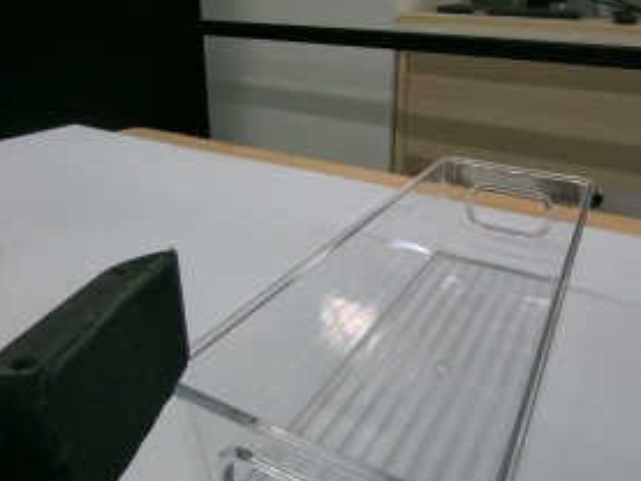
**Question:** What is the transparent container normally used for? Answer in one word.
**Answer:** Storage

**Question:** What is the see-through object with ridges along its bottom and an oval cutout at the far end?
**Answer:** A clear plastic bin

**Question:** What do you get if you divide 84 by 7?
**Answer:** 12

**Question:** I'm checking: pixel (288, 79) further than 4 m from the camera? Format: JSON
**Answer:** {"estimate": false}

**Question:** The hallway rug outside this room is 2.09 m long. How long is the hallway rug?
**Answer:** The hallway rug is 2.09 m long.

**Question:** Find the distance between pixel (619, 137) and the camera. (Unit: m) Round it. Format: JSON
**Answer:** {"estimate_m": 1.3}

**Question:** please estimate depth for the tray at pixel (556, 294)
(Unit: m) Round it. Format: JSON
**Answer:** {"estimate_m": 0.2}

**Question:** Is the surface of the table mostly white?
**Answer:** Yes, it is

**Question:** In this photo, does pixel (487, 82) lie less than 3 m from the point the shot was taken from? Format: JSON
**Answer:** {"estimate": true}

